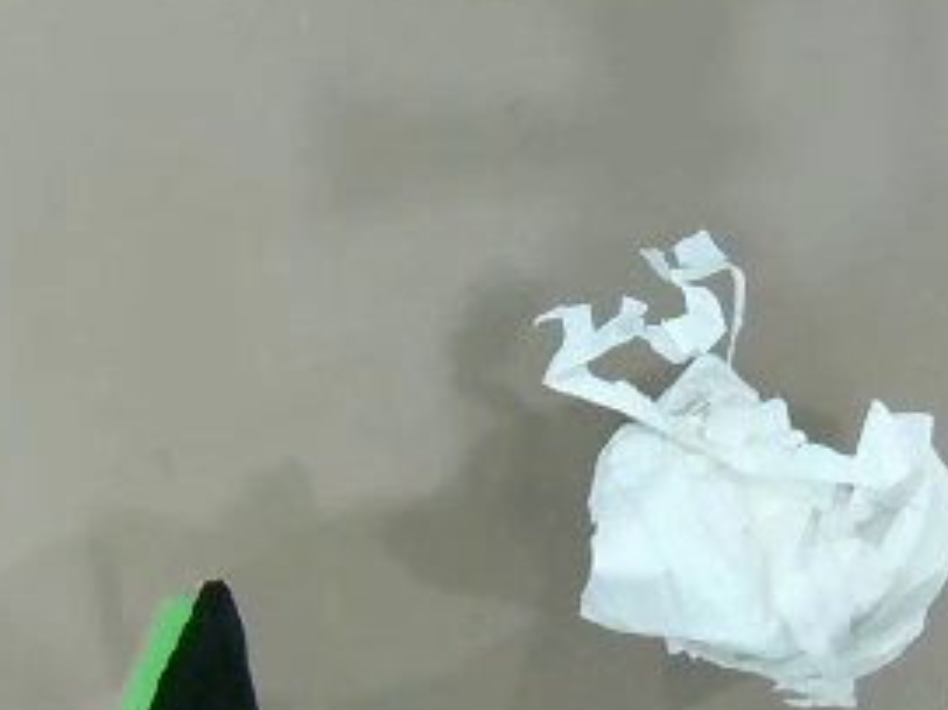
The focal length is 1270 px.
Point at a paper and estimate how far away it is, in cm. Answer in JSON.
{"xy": [778, 554], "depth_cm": 14.2}
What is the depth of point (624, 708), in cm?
17.5
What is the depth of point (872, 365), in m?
0.17
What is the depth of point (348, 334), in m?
0.17
